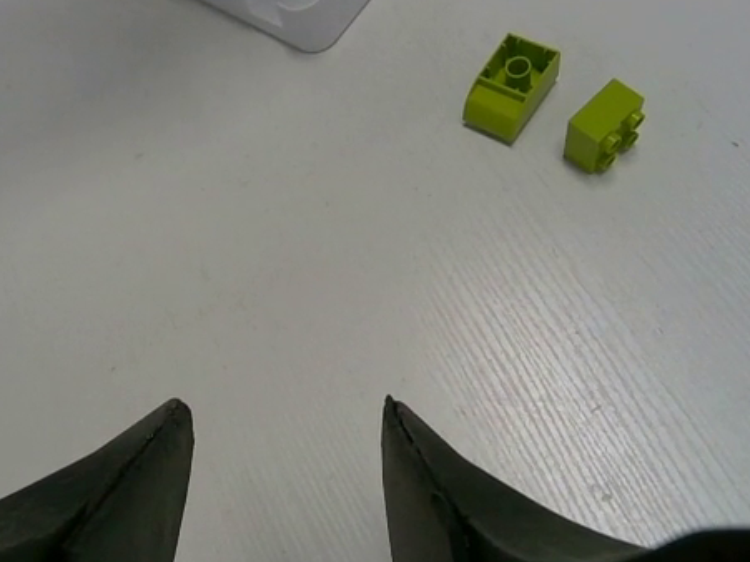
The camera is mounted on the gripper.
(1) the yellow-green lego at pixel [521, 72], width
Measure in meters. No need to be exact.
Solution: About 0.04 m.
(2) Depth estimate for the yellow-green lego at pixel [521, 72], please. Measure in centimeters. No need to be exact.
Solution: About 35 cm.
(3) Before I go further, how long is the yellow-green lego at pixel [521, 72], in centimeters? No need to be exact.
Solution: About 5 cm.
